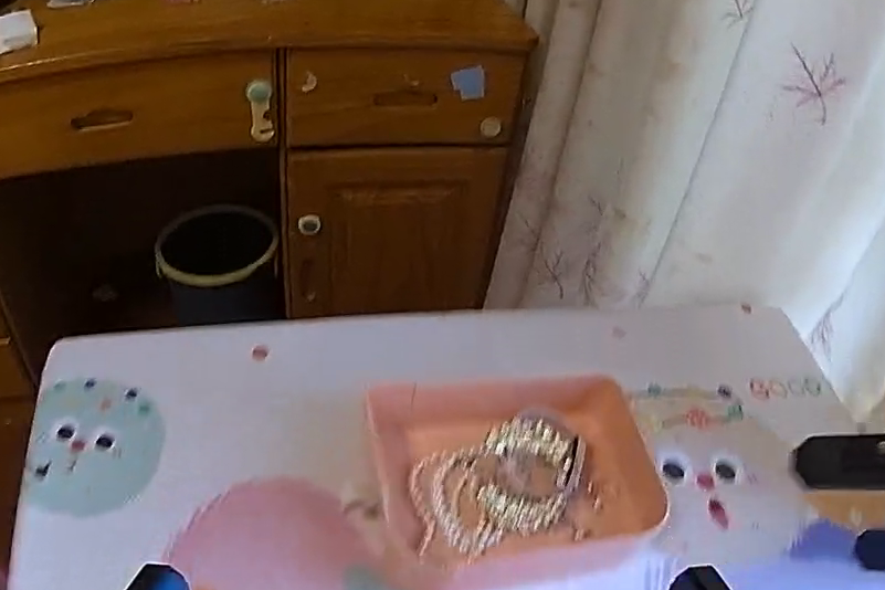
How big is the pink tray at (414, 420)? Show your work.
Physical size ≈ 17.9 cm
Edge pixels: (381, 489), (657, 473)
Size in the image = sqrt((657 - 381)^2 + (489 - 473)^2) = 276 px
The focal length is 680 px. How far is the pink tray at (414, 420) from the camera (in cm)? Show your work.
Depth = focal length * physical size / size in the image = 680 * 17.9 / 276 = 44.1 cm
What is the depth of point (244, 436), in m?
0.455
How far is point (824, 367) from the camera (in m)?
0.556
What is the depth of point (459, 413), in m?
0.464
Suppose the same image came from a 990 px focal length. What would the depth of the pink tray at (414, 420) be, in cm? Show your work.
Depth = focal length * physical size / size in the image = 990 * 17.9 / 276 = 64.2 cm
